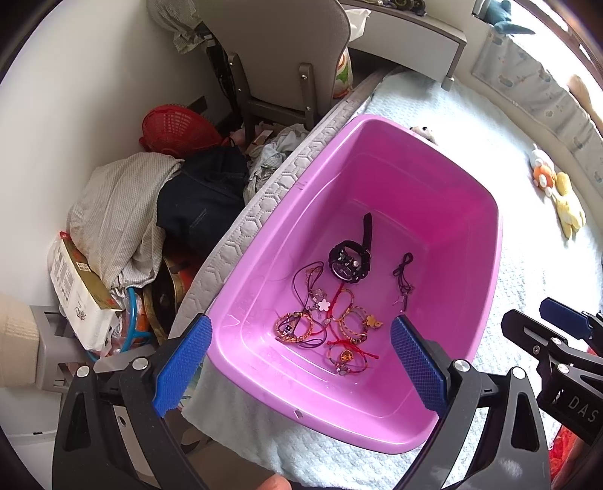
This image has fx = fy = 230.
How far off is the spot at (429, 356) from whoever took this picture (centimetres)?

7.4

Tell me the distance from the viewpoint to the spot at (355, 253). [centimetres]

38.7

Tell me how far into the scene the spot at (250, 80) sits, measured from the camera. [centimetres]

61.3

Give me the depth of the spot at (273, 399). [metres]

0.163

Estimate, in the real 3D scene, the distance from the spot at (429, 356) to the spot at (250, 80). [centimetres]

85.8

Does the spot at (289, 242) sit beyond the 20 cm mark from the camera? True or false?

True

